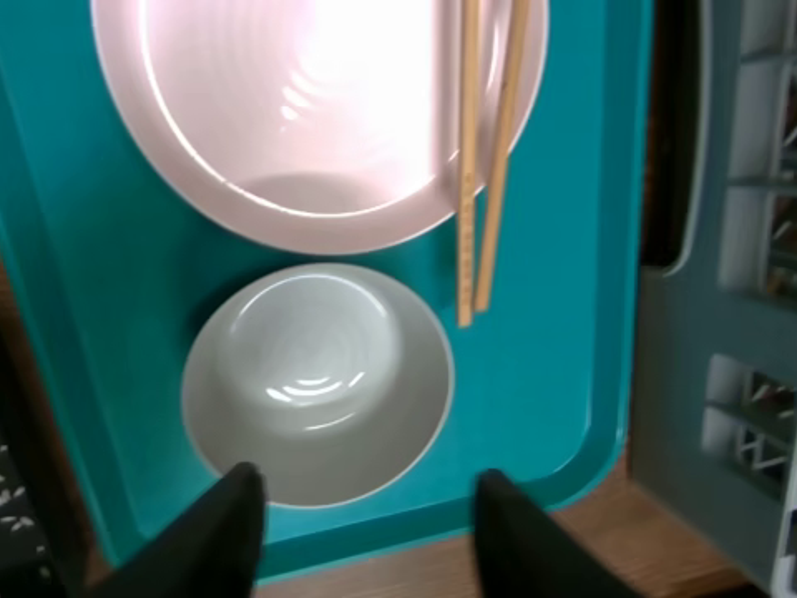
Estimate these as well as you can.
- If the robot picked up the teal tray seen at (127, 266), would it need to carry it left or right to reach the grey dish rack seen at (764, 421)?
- Right
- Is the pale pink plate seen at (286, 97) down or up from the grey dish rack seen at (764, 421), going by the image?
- Up
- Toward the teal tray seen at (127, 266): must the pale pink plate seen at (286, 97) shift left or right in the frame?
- Left
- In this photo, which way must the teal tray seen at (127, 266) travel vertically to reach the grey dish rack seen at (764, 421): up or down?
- Down
